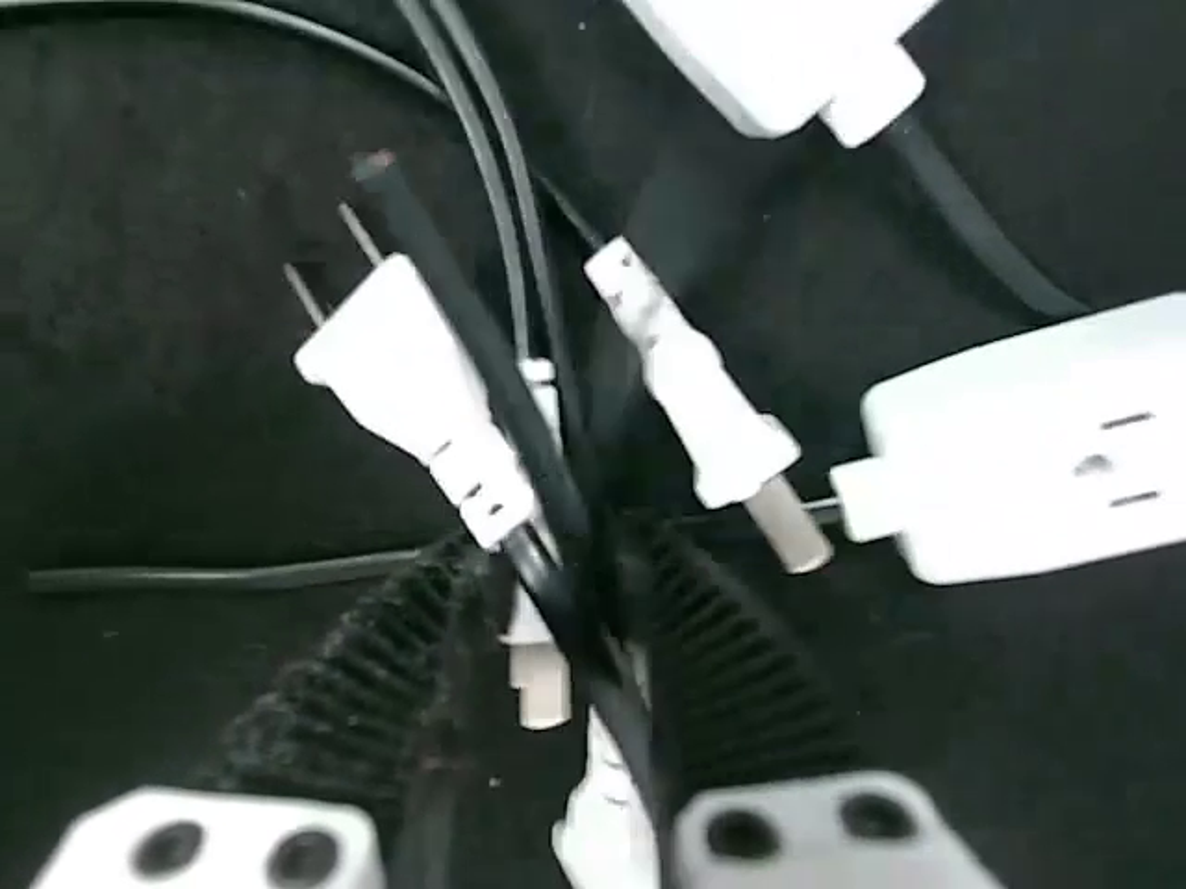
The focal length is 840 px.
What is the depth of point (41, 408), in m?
0.133
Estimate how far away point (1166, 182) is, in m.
0.124
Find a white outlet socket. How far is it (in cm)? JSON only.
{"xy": [1038, 447], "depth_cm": 11.3}
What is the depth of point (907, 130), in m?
0.121
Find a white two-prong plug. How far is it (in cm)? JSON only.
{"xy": [399, 380], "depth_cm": 11.1}
